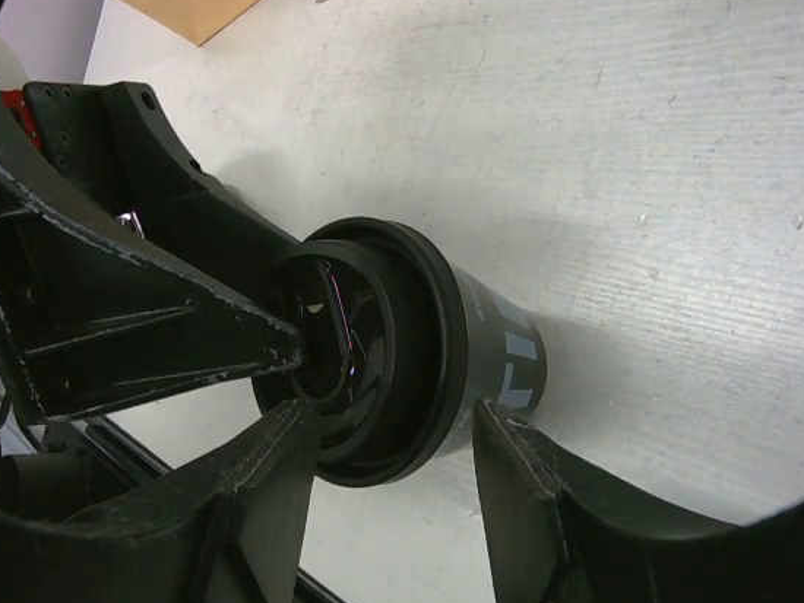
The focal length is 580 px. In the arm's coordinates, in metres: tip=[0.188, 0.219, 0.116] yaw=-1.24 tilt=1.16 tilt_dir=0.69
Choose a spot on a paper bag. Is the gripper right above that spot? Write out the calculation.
Paper bag: pixel (192, 0)
Where the gripper would land: (434, 391)
Offset right in the picture ≈ -0.274 m
Offset up in the picture ≈ 0.308 m
Picture right, in the arm's axes = (cos(yaw), sin(yaw)) = (cos(-1.24), sin(-1.24)) = (0.325, -0.946)
Picture up, in the arm's axes = (-sin(yaw), cos(yaw)) = (0.946, 0.325)
Move = offset right · picture right + offset up · picture up = -0.274 · (0.325, -0.946) + 0.308 · (0.946, 0.325) = (0.202, 0.359) m
Goal = tip + move = (0.188, 0.219) + (0.202, 0.359) = (0.390, 0.578) m
Distance to move = √(0.202² + 0.359²) = 0.412 m
Lined up (within 0.02 m)? 0.412 ≥ 0.02, so no
